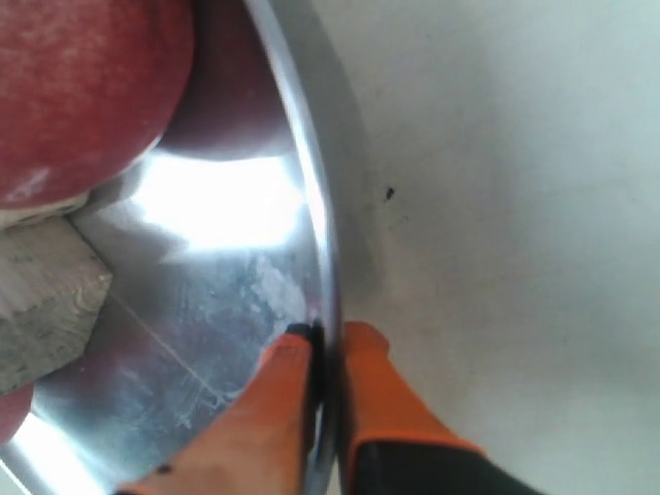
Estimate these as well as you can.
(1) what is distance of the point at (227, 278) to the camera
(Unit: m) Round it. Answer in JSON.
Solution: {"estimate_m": 0.15}
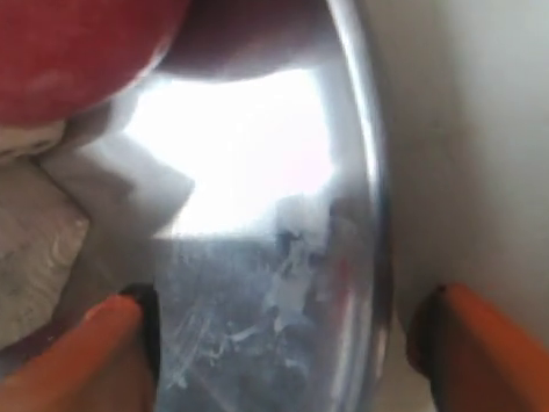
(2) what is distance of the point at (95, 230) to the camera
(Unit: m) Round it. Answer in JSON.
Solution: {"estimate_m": 0.18}
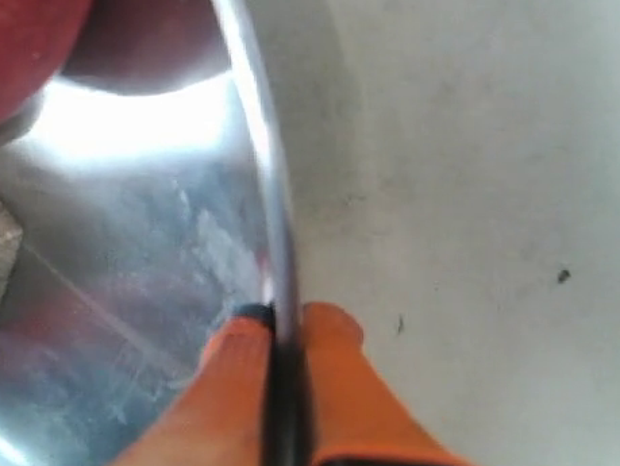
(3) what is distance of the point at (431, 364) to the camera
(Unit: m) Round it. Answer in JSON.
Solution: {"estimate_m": 0.16}
